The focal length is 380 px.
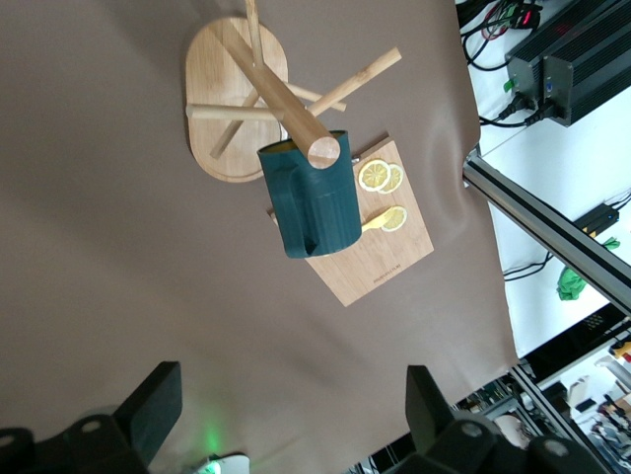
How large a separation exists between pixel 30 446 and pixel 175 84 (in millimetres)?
454

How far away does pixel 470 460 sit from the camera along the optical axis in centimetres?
9.3

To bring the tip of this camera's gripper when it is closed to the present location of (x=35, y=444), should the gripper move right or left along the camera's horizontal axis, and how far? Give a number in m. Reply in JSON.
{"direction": "left", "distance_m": 0.069}

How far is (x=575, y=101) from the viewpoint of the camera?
0.58 m

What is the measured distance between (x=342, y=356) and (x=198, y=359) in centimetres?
38.8

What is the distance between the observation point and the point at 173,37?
1.432 feet

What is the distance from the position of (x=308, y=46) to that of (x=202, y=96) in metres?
0.15

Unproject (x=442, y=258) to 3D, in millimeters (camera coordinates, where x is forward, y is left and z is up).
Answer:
(906, -293, -40)

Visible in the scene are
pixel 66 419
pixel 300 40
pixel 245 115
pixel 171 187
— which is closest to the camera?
pixel 245 115

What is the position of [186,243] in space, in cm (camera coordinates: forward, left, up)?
(61.9, 21.4, -0.4)

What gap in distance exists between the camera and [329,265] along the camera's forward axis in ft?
2.48

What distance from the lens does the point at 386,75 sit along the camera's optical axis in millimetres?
566

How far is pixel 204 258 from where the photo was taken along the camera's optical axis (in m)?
0.65

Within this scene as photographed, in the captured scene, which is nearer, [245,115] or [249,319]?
[245,115]

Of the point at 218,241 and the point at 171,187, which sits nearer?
the point at 171,187

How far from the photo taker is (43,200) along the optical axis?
19.53 inches

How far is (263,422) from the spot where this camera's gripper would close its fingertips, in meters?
1.05

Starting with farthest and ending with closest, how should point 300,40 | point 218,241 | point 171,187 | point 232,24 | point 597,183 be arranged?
point 597,183 > point 218,241 > point 171,187 > point 300,40 > point 232,24

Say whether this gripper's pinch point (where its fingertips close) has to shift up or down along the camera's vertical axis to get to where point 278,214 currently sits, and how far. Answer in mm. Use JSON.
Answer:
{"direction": "up", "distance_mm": 83}

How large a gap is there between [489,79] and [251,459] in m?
1.24

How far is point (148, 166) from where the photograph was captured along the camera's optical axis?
0.52 metres

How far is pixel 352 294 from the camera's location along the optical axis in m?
0.84

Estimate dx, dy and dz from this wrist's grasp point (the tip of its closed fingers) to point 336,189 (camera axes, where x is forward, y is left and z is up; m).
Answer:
(0.150, -0.025, 0.105)

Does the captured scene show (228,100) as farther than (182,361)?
No

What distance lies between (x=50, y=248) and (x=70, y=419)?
44.8 centimetres

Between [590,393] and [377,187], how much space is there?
8.721 ft

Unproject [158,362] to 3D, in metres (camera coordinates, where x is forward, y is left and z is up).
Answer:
(0.772, 0.326, -0.247)
